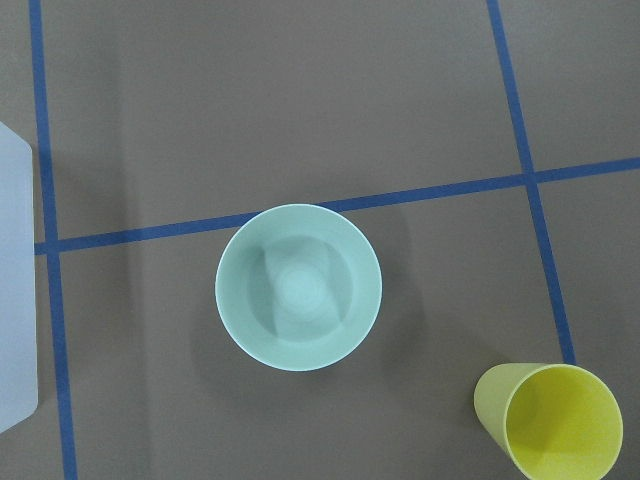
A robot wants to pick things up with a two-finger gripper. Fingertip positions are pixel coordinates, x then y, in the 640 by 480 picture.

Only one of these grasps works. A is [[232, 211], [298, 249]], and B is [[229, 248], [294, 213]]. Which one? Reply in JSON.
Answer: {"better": "A", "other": "too_narrow"}

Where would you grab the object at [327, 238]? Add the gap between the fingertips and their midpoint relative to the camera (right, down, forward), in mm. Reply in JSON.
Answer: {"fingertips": [[339, 263], [376, 241]], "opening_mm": 33, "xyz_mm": [29, 7, 361]}

